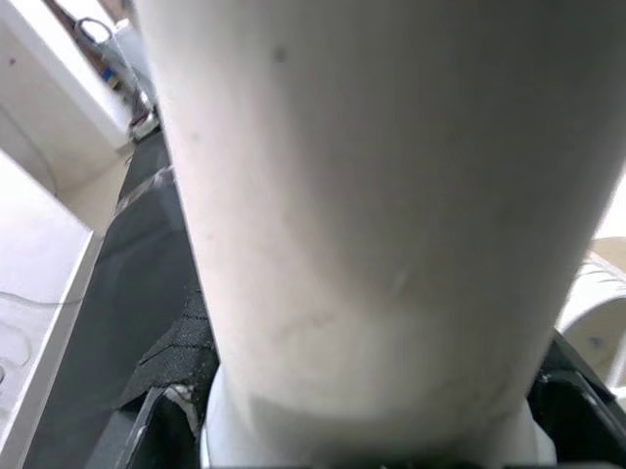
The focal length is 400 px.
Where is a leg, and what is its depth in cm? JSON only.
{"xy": [373, 224], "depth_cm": 4.4}
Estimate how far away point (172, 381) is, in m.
0.064
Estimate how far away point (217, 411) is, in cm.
6.4
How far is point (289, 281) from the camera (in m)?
0.050
